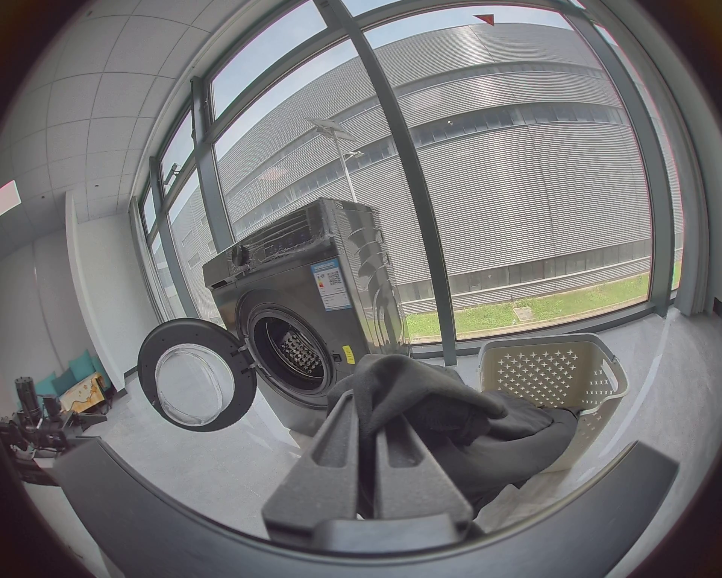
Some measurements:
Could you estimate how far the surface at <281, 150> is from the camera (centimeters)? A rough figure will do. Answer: 104 centimeters.
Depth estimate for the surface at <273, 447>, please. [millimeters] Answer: 696 millimeters.
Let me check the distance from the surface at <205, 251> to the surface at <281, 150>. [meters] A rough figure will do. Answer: 1.28 meters.
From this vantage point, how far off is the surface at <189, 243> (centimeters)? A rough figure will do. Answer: 171 centimeters.
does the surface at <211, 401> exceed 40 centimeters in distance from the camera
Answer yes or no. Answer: Yes.
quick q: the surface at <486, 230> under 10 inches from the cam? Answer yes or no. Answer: No.
